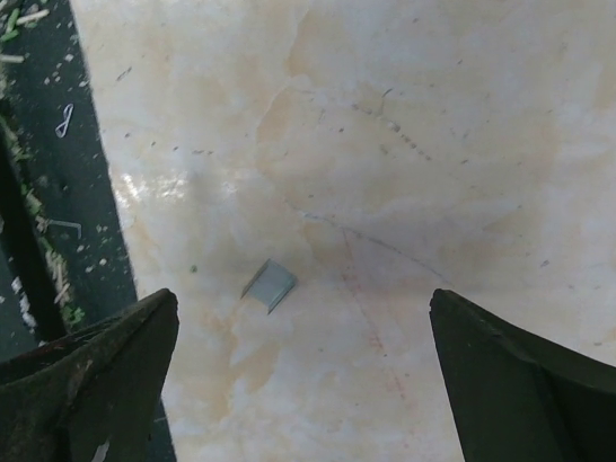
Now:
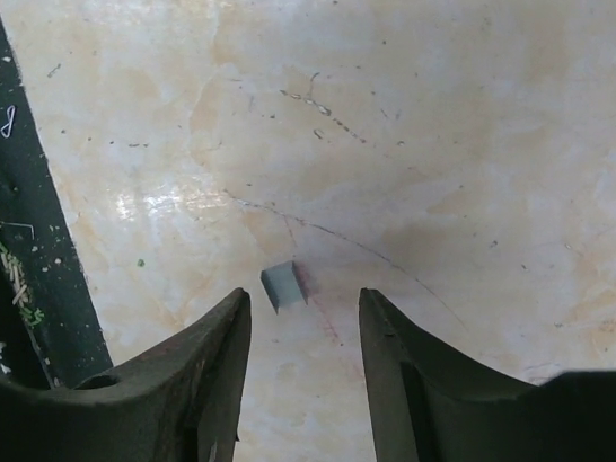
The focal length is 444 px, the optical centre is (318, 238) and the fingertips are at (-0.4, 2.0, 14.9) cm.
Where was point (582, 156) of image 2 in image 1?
out of view
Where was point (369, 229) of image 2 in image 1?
[425, 244]
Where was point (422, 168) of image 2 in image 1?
[484, 187]
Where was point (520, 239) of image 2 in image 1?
[571, 260]
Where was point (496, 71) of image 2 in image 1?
[567, 96]
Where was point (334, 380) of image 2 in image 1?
[373, 389]
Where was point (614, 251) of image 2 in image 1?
out of view
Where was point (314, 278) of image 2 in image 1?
[365, 290]
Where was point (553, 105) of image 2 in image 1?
out of view
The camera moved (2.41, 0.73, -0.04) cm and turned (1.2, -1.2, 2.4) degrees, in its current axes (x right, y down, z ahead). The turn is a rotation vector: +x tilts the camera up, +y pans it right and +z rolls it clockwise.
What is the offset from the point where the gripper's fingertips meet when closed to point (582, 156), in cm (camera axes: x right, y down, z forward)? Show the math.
Same point in image 1: out of view, so can't triangulate
Depth ~ 15.4 cm
Right of the camera ~ 9.3 cm
Down from the camera ~ -2.9 cm
Offset = (right, down, depth) - fingertips = (9.3, -2.9, 15.4) - (-0.4, 2.0, 14.9) = (9.7, -4.9, 0.5) cm
Would closing now pinch that exact spot? no
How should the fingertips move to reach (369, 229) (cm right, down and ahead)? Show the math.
Same point in image 1: (425, 244)
Lens distortion: small
With the camera's turn undone = (425, 244) rotated by (-1.2, 1.2, -2.4) degrees = (435, 249)
Parallax in x = 435 - 369 = 66 px
Pixels from centre = 435 - 318 = 117 px
Depth = (focal length * move right - pixels from centre * move ahead) / parallax = (444 * 2.41 - 117 * (-0.04)) / 66 = (1070.04 - (-4.68)) / 66 = 1074.72 / 66 = 16.3 cm
Right of the camera = (x - centre x) * depth / focal length = (369 - 318) * 16.3 / 444 = 1.9 cm
Down from the camera = (y - centre y) * depth / focal length = (229 - 238) * 16.3 / 444 = -0.3 cm
Offset = (right, down, depth) - fingertips = (1.9, -0.3, 16.3) - (-0.4, 2.0, 14.9) = (2.3, -2.3, 1.4) cm
Would closing now pinch that exact spot? no
